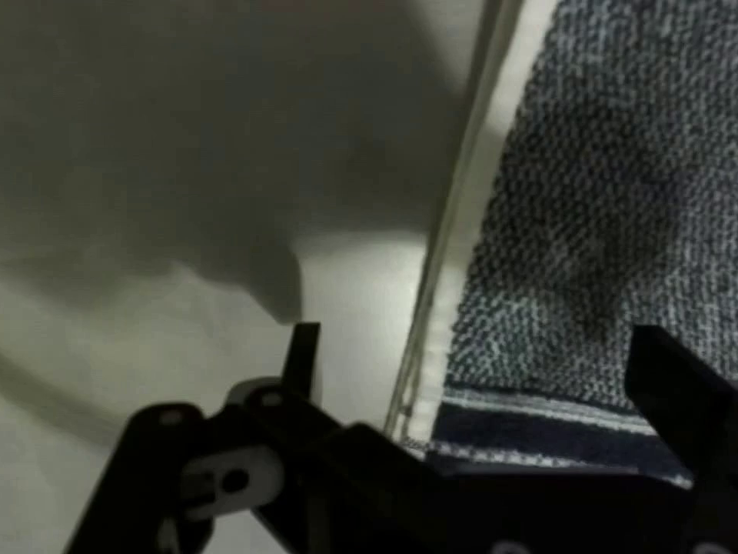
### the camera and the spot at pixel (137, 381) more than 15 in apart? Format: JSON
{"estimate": false}

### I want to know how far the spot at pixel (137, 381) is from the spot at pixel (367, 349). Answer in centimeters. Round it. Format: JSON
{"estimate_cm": 8}

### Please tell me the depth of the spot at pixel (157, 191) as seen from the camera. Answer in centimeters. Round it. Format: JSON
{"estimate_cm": 16}

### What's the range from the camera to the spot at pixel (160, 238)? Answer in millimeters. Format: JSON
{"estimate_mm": 167}

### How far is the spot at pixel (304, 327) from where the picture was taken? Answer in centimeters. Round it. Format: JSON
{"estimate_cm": 15}

